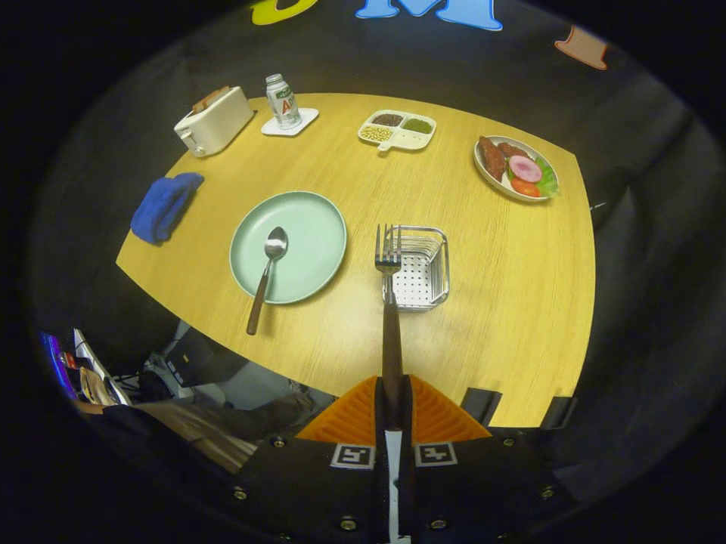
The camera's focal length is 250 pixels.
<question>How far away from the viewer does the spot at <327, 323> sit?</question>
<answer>358 millimetres from the camera.</answer>
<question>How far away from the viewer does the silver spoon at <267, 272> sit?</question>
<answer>364 millimetres from the camera.</answer>
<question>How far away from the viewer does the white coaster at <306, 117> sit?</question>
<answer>513 millimetres from the camera.</answer>
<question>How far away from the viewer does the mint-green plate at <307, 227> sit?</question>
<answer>406 millimetres from the camera.</answer>
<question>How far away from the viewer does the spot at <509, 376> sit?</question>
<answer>302 millimetres from the camera.</answer>
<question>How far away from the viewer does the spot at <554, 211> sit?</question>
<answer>386 millimetres from the camera.</answer>
